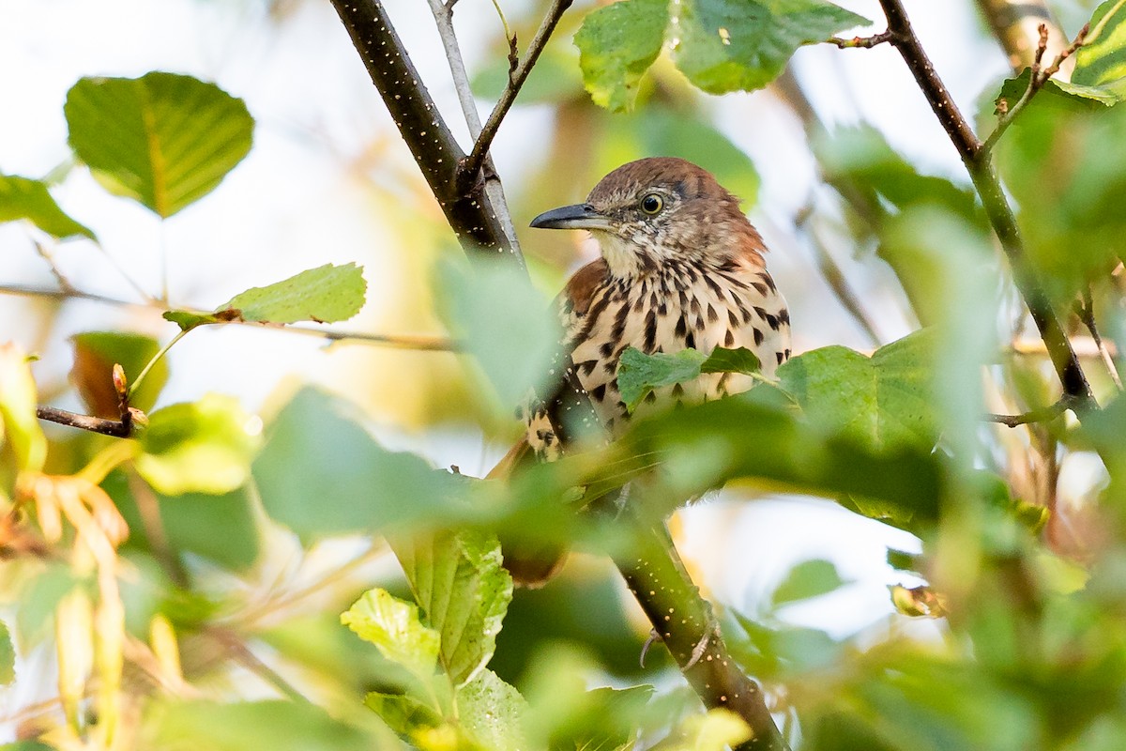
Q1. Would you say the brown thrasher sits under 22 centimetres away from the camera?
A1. No.

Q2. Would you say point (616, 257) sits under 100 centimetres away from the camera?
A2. Yes.

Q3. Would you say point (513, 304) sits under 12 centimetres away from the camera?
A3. No.

